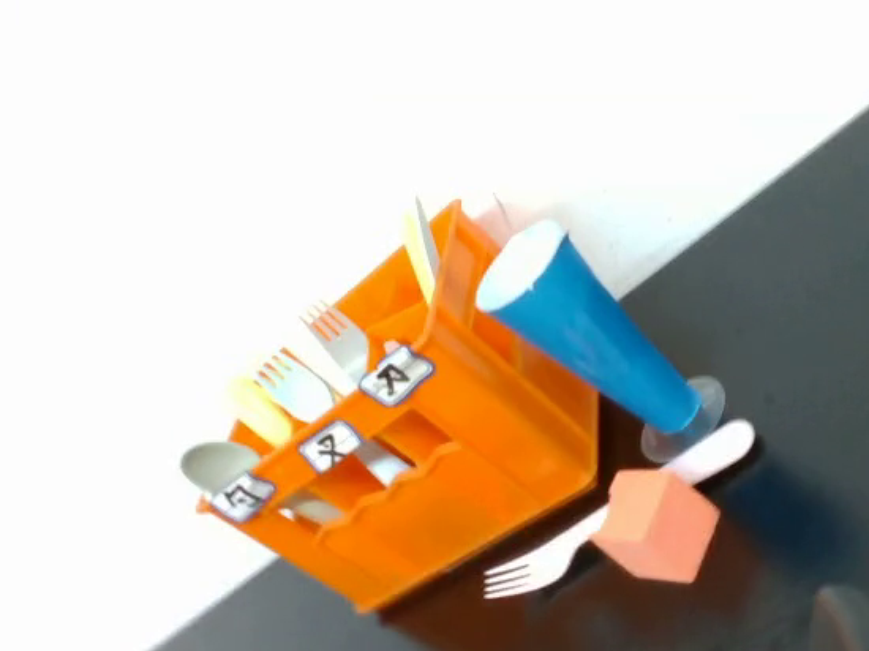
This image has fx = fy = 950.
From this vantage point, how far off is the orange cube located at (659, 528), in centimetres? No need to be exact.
It's roughly 31 centimetres from the lens.
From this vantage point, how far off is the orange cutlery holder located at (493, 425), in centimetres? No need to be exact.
It's roughly 36 centimetres from the lens.
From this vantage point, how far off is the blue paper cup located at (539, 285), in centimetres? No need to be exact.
It's roughly 32 centimetres from the lens.
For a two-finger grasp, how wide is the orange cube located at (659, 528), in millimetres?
Around 35 millimetres across.
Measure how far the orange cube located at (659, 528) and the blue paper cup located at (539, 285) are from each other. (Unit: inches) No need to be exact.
Best guess: 4 inches.
